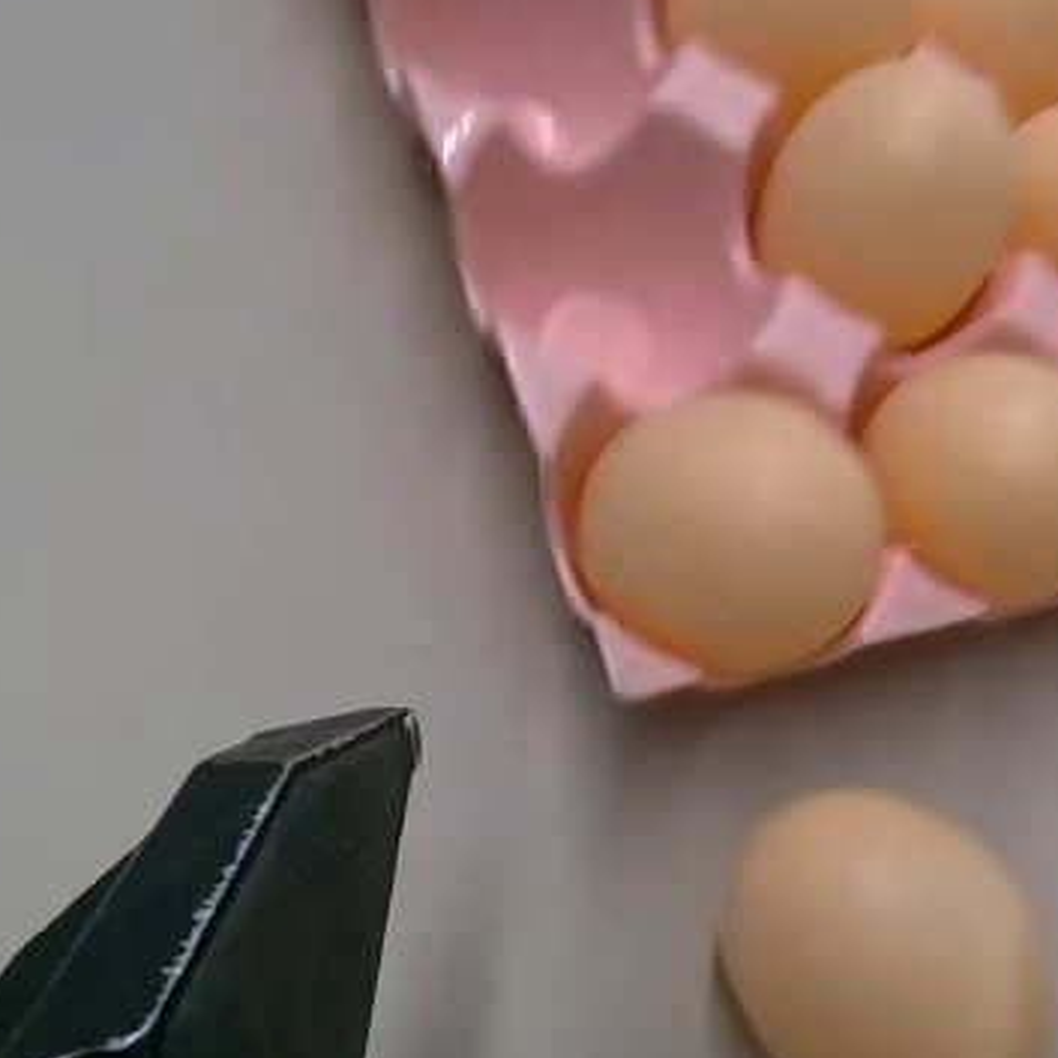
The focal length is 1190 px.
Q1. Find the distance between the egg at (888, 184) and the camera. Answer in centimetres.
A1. ~18 centimetres

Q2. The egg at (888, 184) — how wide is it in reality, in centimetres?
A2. ~4 centimetres

